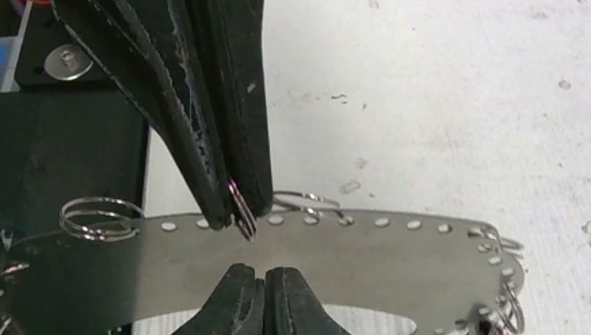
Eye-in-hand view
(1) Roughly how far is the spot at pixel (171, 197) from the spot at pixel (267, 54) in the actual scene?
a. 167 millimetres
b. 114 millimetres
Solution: b
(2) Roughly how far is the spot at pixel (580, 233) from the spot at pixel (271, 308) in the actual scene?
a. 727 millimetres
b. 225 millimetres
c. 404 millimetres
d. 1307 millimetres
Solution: b
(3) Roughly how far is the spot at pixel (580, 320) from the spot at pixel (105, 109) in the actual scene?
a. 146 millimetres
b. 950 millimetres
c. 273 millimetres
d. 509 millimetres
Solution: c
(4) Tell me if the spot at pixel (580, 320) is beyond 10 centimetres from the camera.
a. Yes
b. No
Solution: a
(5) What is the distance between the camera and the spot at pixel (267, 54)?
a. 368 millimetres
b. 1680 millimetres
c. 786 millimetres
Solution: a
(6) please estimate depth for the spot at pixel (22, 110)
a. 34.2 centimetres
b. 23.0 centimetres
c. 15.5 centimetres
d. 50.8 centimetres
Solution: a
